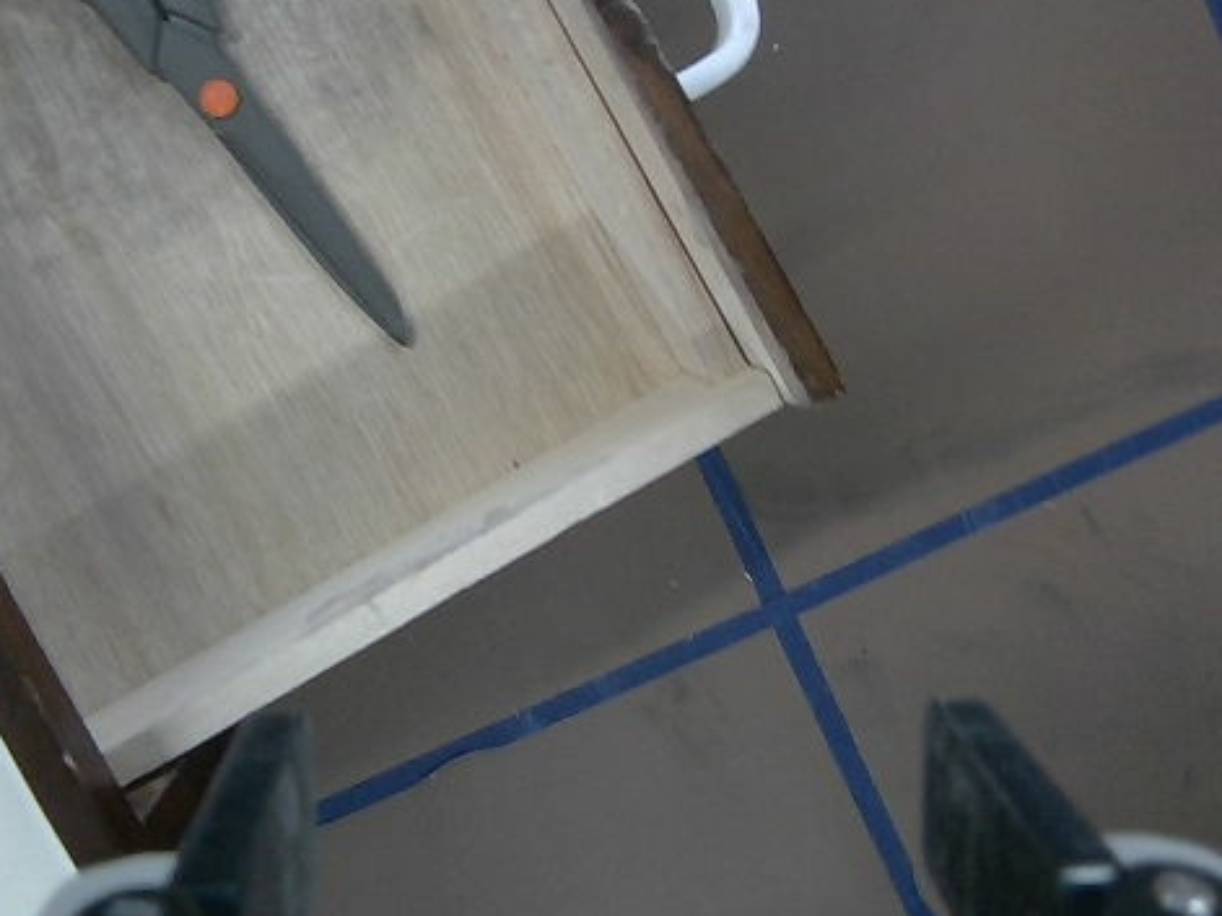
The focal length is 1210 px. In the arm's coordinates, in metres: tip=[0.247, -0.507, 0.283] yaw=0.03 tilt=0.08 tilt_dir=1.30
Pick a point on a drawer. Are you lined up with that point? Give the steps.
Drawer: pixel (162, 481)
Spot straight below the gripper: (542, 451)
Error right in the picture ~ -0.106 m
Error up in the picture ~ 0.012 m, after correcting for the viewing angle (in raw pixels, the point is below the landing spot)
Picture right, in the arm's axes = (cos(yaw), sin(yaw)) = (cos(0.03), sin(0.03)) = (1.000, 0.030)
Picture up, in the arm's axes = (-sin(yaw), cos(yaw)) = (-0.030, 1.000)
Move = error right * picture right + error up * picture up = -0.106 * (1.000, 0.030) + 0.012 * (-0.030, 1.000) = (-0.106, 0.009) m
New position = tip + move = (0.247, -0.507) + (-0.106, 0.009) = (0.141, -0.498) m
Length of the move = sqrt((-0.106)**2 + 0.009**2) = 0.106 m
Lined up (within 0.02 m)? 0.106 >= 0.02, so no
